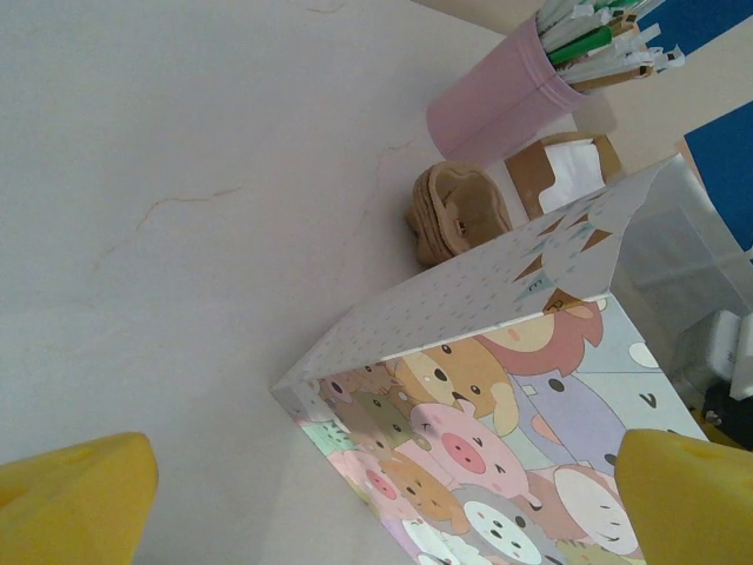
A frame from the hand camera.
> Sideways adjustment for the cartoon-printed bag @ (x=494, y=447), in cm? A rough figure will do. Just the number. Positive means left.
-5
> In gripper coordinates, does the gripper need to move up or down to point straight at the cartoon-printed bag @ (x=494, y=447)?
down
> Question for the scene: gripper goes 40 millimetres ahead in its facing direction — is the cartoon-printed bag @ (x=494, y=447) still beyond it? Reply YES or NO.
YES
